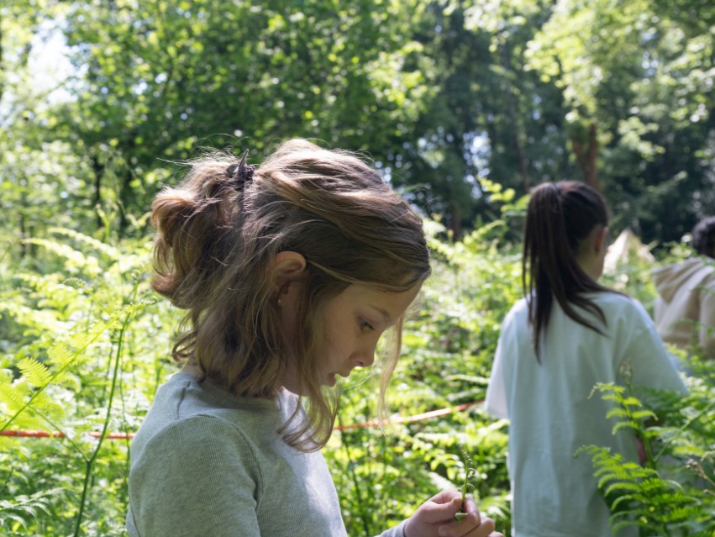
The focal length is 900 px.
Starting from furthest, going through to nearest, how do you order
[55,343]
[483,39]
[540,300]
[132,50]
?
[483,39]
[132,50]
[540,300]
[55,343]

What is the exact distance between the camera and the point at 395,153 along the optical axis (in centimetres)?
1844

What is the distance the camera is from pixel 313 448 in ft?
5.11

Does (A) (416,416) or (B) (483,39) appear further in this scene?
(B) (483,39)

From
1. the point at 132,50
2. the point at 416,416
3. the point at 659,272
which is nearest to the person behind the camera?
the point at 416,416

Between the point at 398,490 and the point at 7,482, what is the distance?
1650 mm

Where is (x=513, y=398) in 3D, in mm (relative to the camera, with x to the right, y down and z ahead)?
(589, 493, 3406)

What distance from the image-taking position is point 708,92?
18484mm

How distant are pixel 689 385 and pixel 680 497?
1433 mm

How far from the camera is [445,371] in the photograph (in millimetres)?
5364

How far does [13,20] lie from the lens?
14.0 meters

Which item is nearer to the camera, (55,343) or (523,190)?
(55,343)

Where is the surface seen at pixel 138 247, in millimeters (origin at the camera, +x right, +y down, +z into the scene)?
(-1026, -98, 4149)

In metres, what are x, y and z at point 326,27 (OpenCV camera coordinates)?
(-0.42, -3.17, 11.87)

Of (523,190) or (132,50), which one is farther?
(523,190)

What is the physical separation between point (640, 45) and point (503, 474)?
14.7 metres

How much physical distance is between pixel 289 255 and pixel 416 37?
3540 centimetres

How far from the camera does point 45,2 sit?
14.3 meters

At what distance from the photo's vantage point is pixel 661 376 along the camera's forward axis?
3.20 meters

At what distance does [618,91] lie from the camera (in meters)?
35.4

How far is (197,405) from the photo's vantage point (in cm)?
140

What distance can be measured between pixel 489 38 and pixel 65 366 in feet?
114

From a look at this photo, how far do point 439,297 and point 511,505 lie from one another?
1972 millimetres
